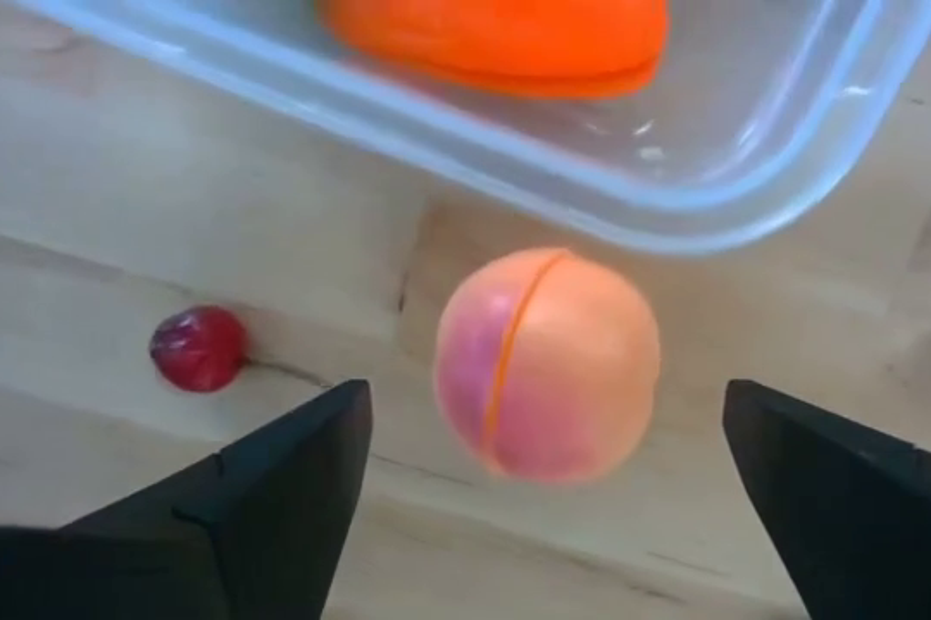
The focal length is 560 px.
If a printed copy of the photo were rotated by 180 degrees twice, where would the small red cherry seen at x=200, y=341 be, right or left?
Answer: left
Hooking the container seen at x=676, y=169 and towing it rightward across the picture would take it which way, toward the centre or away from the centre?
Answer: away from the centre
